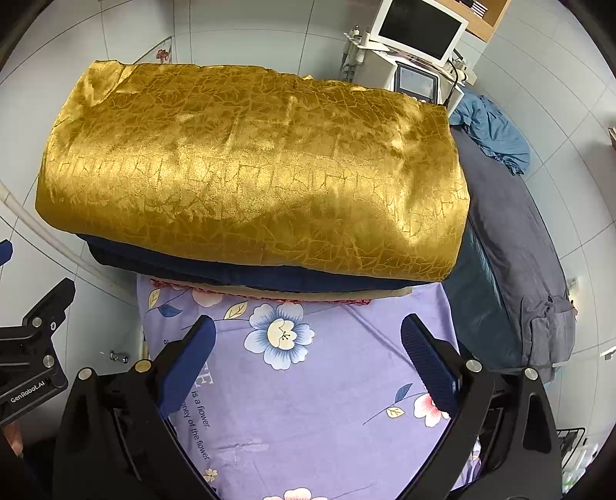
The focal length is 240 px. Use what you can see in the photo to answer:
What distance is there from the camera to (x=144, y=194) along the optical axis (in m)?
0.189

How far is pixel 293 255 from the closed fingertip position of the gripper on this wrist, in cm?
11.7

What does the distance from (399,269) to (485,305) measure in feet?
2.598

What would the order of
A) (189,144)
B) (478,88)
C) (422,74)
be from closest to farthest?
(189,144) < (422,74) < (478,88)

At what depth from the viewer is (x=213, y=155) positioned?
0.653 ft

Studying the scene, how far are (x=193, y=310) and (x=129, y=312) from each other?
0.844 meters

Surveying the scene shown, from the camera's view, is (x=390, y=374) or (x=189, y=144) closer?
(x=189, y=144)

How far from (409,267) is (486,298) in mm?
776

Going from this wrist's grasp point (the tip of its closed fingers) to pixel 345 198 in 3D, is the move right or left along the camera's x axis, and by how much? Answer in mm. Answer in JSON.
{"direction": "right", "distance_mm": 37}

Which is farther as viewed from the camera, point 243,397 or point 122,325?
point 122,325

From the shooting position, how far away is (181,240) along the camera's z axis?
21.4 cm

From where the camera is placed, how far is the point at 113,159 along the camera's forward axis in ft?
0.577

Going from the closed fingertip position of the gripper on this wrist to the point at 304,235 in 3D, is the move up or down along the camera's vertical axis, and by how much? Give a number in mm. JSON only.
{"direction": "up", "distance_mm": 52}

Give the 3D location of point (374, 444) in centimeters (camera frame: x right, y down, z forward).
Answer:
(15.2, 43.3, 38.4)

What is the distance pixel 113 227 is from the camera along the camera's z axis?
19.6 cm

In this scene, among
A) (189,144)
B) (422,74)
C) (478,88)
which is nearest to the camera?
(189,144)

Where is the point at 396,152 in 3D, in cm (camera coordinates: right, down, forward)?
(11.0, -12.2, 25.8)

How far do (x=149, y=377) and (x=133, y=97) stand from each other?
335 millimetres

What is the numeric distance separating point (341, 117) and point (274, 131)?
8.5 centimetres

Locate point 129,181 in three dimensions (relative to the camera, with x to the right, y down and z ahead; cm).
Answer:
(-18.1, -7.1, 18.3)

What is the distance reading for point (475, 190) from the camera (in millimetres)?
866

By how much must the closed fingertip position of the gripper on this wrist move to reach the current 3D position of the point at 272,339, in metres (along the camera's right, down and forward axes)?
(-0.070, 0.140, 0.319)

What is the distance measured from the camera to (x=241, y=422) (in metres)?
0.360

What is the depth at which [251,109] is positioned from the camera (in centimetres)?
22.0

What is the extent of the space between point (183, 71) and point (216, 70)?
53 millimetres

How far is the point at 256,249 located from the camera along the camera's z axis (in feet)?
0.751

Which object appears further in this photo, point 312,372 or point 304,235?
point 312,372
